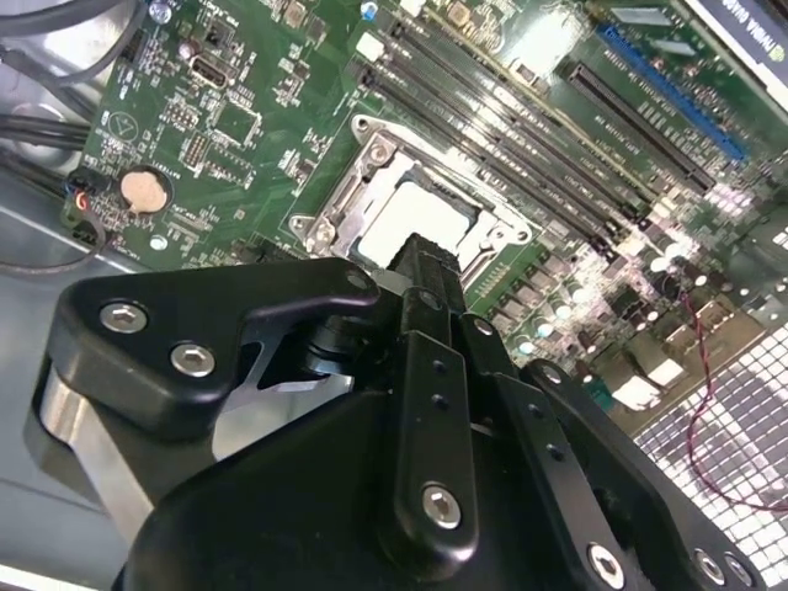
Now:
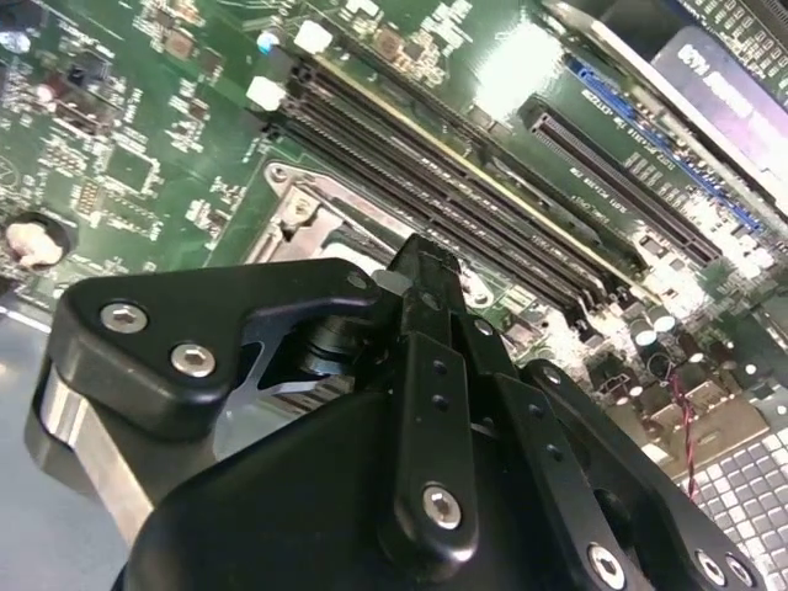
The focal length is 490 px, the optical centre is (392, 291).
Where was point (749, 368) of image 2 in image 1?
[742, 291]
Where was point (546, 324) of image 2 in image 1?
[575, 258]
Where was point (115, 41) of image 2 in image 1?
[241, 12]
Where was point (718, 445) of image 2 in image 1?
[725, 354]
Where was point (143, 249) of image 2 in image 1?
[236, 198]
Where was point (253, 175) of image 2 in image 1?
[340, 126]
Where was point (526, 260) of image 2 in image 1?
[560, 197]
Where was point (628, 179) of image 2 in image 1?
[642, 121]
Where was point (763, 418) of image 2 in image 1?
[760, 325]
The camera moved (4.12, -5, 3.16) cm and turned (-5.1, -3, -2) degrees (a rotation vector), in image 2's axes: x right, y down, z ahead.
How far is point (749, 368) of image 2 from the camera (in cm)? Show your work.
In image 1: (742, 291)
Lens distortion: small
Without the rotation = (742, 291) rotated by (5.1, 3, 2) degrees = (784, 260)
Disparity in y = 260 − 368 = -108 px
Pixels from centre = 260 − 291 = -31 px
Depth = (focal length × move down − pixels from centre × move ahead) / disparity = (490 × (-5) − (-31) × 3.16) / (-108) = (-2450 − (-97.96)) / (-108) = -2352.04 / (-108) = 21.8 cm
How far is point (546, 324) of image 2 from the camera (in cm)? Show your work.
In image 1: (575, 258)
Lens distortion: small
Without the rotation = (575, 258) rotated by (5.1, 3, 2) degrees = (609, 220)
Disparity in y = 220 − 324 = -104 px
Pixels from centre = 220 − 291 = -71 px
Depth = (focal length × move down − pixels from centre × move ahead) / disparity = (490 × (-5) − (-71) × 3.16) / (-104) = (-2450 − (-224.36)) / (-104) = -2225.64 / (-104) = 21.4 cm
